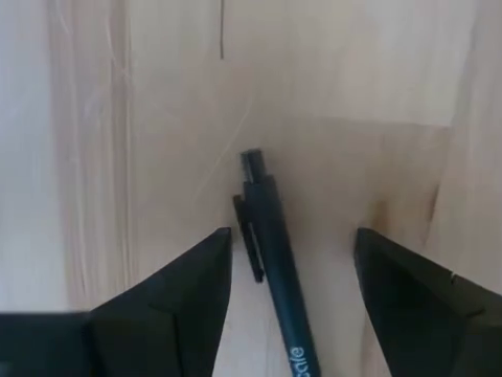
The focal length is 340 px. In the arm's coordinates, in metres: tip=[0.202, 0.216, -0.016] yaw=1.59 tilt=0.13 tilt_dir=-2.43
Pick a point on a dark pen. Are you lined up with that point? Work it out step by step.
Dark pen: at (275, 272)
Going straight down, the gripper lands at: (297, 246)
Offset right in the image ~ -0.006 m
Offset up in the image ~ -0.004 m
Image right, in the arm's axes = (cos(yaw), sin(yaw)) = (cos(1.59), sin(1.59)) = (-0.019, 1.000)
Image up, in the arm's axes = (-sin(yaw), cos(yaw)) = (-1.000, -0.019)
Move = offset right * image right + offset up * image up = -0.006 * (-0.019, 1.000) + (-0.004) * (-1.000, -0.019) = (0.004, -0.006) m
Target = tip + move = (0.202, 0.216) + (0.004, -0.006) = (0.206, 0.210) m
Length of the move = sqrt(0.004**2 + (-0.006)**2) = 0.007 m
Lined up (within 0.02 m)? 0.007 < 0.02, so yes
